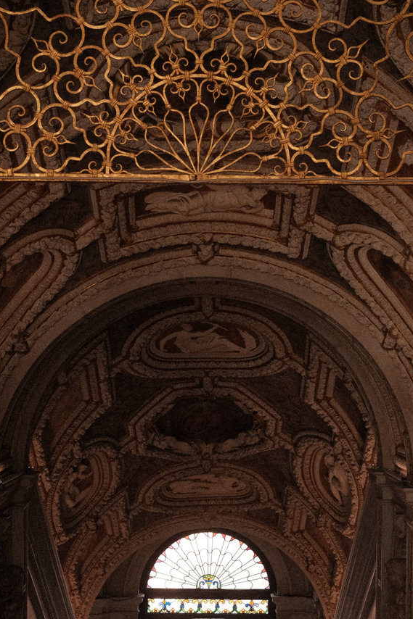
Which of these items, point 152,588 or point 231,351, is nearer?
point 231,351

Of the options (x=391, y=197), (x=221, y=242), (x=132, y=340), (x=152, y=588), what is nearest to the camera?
(x=391, y=197)

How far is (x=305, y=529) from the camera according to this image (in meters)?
16.5

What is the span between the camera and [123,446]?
1466cm

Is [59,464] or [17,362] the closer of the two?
[17,362]

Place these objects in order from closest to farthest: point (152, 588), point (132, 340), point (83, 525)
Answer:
1. point (132, 340)
2. point (83, 525)
3. point (152, 588)

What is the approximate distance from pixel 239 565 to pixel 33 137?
13783mm

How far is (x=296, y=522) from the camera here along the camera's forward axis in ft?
54.5

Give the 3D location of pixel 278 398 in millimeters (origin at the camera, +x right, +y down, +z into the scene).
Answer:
(870, 1078, 13897)

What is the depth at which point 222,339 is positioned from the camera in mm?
12812

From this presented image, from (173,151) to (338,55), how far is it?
1.92 m

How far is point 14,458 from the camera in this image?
431 inches

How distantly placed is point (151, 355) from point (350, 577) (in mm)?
3746

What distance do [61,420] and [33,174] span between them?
752cm

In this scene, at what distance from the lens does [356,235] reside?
8914mm

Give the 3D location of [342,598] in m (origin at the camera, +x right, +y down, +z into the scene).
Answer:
(1.73, 3.67, 14.47)

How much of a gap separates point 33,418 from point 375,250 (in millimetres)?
4056

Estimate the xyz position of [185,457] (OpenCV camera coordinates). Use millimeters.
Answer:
(-286, 2009, 15536)

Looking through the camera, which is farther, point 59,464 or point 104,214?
point 59,464

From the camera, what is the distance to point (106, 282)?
10.1 meters

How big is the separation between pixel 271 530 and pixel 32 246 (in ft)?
31.8

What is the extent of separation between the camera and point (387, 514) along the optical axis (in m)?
11.1

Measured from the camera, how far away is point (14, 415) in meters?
10.8
